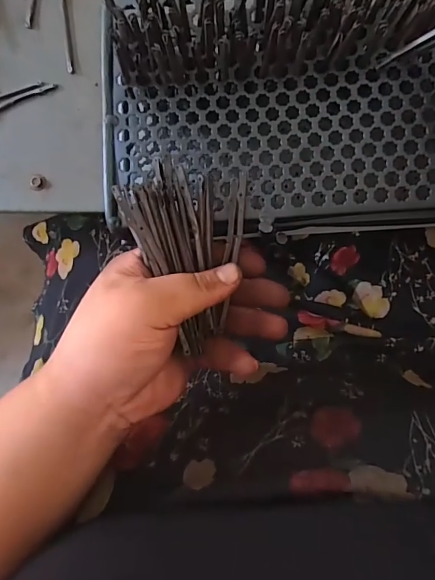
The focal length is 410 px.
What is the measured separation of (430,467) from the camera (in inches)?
9.68

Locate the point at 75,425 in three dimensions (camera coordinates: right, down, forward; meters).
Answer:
(-0.074, 0.070, 0.220)

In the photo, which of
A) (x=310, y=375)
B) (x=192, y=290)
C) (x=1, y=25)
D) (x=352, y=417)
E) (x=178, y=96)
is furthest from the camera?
(x=1, y=25)

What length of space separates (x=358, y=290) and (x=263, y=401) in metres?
0.149

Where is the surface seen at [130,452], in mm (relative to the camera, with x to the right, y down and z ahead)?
(-58, 107, 279)

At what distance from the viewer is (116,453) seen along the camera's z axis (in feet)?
0.922

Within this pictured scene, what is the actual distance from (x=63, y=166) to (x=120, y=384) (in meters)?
0.216

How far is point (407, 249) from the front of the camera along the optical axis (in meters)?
0.343

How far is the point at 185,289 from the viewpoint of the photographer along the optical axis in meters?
0.216

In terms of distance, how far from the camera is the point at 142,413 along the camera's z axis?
238 millimetres

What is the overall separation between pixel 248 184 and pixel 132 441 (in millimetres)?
187

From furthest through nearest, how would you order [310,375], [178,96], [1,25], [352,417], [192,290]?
1. [1,25]
2. [310,375]
3. [352,417]
4. [178,96]
5. [192,290]

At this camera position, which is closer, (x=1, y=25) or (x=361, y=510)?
(x=361, y=510)

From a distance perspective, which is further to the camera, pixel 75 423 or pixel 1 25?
pixel 1 25

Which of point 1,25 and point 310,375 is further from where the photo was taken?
point 1,25

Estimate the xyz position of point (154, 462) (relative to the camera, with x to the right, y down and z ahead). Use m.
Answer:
(-0.040, 0.109, 0.269)

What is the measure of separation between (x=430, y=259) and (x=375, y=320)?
2.70 inches

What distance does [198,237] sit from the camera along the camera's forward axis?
237 mm

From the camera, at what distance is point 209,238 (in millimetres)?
238

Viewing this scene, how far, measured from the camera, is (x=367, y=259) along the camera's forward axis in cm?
36.8

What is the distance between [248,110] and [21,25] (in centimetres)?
23.8

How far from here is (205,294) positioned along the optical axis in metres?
0.222

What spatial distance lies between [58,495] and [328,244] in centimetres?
30.4
